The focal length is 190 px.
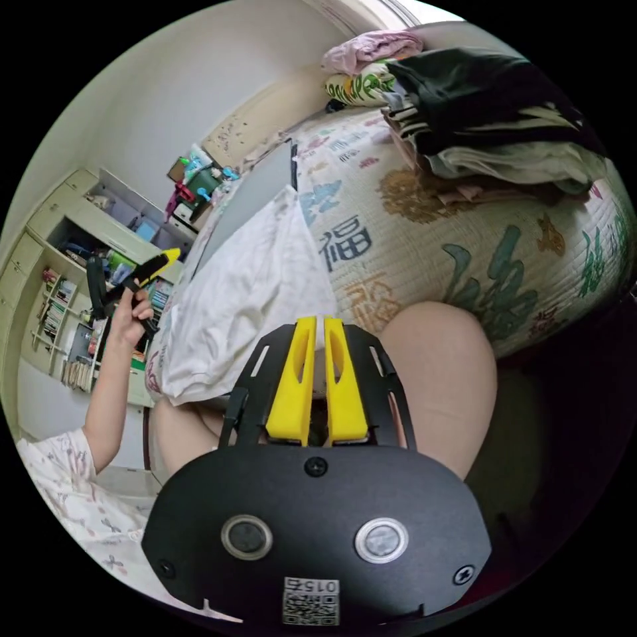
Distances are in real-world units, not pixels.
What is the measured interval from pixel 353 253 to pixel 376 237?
4.3 cm

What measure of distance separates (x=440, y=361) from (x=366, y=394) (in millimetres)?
129

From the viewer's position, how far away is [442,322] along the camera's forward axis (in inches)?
6.82

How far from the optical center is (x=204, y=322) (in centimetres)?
36.8

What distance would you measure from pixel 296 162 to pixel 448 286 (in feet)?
2.641

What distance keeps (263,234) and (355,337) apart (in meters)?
0.388

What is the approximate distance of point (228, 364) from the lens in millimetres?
293

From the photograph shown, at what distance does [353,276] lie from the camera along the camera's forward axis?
10.23 inches

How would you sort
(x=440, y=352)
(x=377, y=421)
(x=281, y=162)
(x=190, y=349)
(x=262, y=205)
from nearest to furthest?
(x=377, y=421), (x=440, y=352), (x=190, y=349), (x=262, y=205), (x=281, y=162)

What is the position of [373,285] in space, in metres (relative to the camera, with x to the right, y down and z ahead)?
(0.078, -0.050, 0.243)

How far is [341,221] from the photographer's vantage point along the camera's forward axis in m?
0.317

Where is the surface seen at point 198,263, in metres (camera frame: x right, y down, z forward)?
(-0.552, -0.278, 0.745)

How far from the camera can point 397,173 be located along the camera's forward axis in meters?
0.287

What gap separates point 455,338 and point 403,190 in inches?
10.84

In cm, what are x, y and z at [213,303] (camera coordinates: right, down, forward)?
(-22.5, -4.2, 37.2)

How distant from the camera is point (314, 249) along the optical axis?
31.6 centimetres

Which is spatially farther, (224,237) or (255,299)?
(224,237)

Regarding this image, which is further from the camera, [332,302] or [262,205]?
[262,205]

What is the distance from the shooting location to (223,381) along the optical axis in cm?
29.2

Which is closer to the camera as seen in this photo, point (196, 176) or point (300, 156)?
point (300, 156)

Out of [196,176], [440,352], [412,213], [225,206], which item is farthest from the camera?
[196,176]

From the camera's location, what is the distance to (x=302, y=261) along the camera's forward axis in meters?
0.304

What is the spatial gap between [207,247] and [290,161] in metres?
0.557
